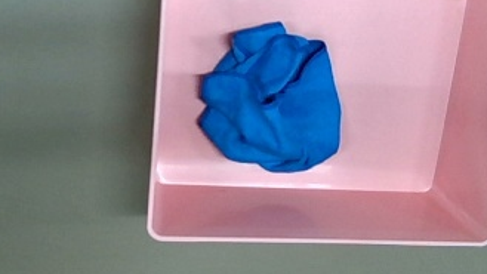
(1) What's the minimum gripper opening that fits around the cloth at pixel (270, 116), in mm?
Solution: roughly 134 mm
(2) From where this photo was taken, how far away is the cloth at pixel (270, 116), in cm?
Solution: roughly 54.1 cm
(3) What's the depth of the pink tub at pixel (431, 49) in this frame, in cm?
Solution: roughly 57.6 cm
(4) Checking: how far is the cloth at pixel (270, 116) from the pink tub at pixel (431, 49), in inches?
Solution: roughly 7.2 in
